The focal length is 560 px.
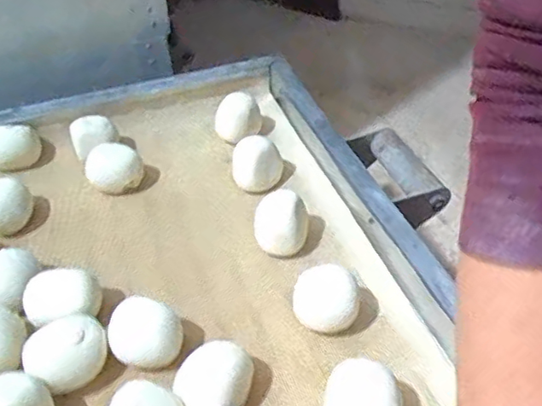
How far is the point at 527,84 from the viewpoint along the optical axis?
0.23 metres

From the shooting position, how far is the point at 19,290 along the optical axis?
490 millimetres

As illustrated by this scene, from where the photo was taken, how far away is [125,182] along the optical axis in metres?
0.57

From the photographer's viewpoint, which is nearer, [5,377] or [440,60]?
[5,377]

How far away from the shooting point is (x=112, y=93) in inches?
24.26

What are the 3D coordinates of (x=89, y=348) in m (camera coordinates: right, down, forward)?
(-0.134, 0.107, 0.407)

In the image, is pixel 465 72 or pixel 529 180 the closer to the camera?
pixel 529 180

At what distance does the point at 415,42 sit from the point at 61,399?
3.543 ft

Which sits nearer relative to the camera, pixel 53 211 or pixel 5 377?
pixel 5 377

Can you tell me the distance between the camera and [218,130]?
1.990 feet

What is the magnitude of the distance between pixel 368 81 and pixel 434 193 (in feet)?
2.44

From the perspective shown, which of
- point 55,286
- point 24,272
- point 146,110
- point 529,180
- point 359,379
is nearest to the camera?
point 529,180

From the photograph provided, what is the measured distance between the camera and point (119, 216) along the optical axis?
0.56m

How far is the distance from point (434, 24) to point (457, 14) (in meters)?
0.06

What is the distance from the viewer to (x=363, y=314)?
44.0cm

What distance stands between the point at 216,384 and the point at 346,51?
969 millimetres

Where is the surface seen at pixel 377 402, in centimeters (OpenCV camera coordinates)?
(6.8, 12.8, 36.0)

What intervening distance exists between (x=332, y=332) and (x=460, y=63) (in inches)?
38.20

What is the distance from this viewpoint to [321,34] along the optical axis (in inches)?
46.87

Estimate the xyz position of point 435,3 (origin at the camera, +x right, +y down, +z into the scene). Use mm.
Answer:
(361, -438, 1233)

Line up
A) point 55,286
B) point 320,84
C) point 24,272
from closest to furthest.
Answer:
point 55,286
point 24,272
point 320,84

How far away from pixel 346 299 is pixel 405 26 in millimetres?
964

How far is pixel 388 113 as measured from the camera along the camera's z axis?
1200mm
